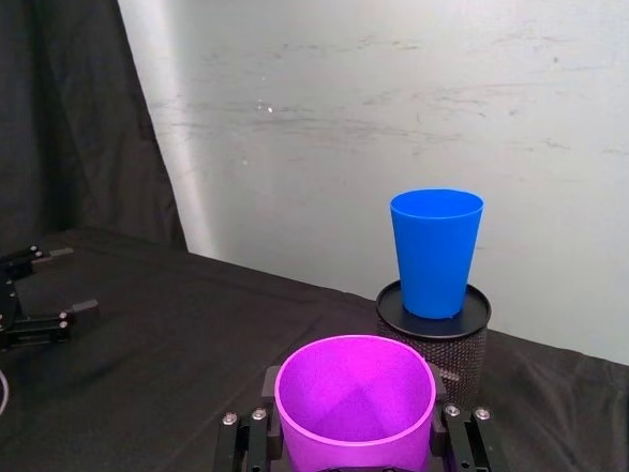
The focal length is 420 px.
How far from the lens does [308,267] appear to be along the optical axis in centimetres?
93.8

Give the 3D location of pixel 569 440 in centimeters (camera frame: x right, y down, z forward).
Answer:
(18.9, 15.2, 30.6)

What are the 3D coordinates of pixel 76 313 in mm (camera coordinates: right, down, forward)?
(-196, 63, 347)

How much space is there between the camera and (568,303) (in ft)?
2.16

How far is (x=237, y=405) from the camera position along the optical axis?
369 mm

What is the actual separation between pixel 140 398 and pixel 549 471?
33.7cm

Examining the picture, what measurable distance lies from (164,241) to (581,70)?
84.3 centimetres

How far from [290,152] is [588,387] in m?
0.64

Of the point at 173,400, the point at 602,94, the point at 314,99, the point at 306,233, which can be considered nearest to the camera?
the point at 173,400

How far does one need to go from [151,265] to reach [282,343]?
29.2 centimetres

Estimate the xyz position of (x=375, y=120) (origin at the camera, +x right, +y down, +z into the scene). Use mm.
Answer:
(104, -198, 722)

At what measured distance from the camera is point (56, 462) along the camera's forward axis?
1.069 ft

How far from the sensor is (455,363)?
28.8cm

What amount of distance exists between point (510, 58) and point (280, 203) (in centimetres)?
50.8

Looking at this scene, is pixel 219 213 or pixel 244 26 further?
pixel 219 213

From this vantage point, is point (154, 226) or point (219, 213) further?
point (219, 213)

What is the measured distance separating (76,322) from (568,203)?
0.63 meters

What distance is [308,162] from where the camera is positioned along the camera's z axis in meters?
0.83

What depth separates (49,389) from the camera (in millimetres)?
404

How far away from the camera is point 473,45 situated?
598mm

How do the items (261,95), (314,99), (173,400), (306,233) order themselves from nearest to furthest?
1. (173,400)
2. (314,99)
3. (261,95)
4. (306,233)

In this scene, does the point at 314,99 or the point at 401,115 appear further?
the point at 314,99

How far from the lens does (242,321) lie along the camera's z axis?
48.6 centimetres
